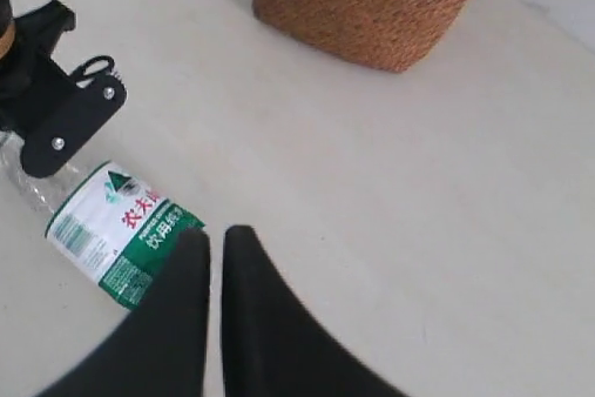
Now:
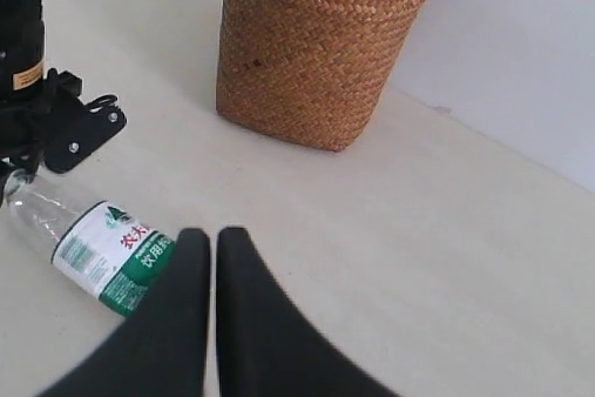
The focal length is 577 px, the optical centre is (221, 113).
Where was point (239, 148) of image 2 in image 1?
[278, 64]
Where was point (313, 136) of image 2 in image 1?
[370, 58]
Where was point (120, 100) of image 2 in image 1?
out of view
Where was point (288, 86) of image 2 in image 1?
[345, 1]
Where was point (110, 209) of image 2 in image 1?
[111, 176]
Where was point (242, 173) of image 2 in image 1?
[279, 100]
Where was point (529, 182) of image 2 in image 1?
out of view
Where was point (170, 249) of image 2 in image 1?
[184, 235]
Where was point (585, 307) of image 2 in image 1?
out of view
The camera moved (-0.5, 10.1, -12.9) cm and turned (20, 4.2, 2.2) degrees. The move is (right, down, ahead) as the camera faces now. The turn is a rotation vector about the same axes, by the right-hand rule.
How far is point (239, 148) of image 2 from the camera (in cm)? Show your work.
Same point in image 1: (278, 64)
Lens distortion: small
Corrected for the turn = (278, 64) rotated by (-20, -4.2, -2.2) degrees = (238, 268)
Shift in y = 268 - 148 = 120 px
Pixels from centre = 268 - 113 = 155 px
Depth = (focal length × move down - pixels from centre × move ahead) / shift = (577 × 10.1 - 155 × (-12.9)) / 120 = (5827.7 - (-1999.5)) / 120 = 7827.2 / 120 = 65.2 cm
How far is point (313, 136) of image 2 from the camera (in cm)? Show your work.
Same point in image 1: (370, 58)
Lens distortion: small
Corrected for the turn = (370, 58) rotated by (-20, -4.2, -2.2) degrees = (330, 257)
Shift in y = 257 - 136 = 121 px
Pixels from centre = 257 - 113 = 144 px
Depth = (focal length × move down - pixels from centre × move ahead) / shift = (577 × 10.1 - 144 × (-12.9)) / 121 = (5827.7 - (-1857.6)) / 121 = 7685.3 / 121 = 63.5 cm
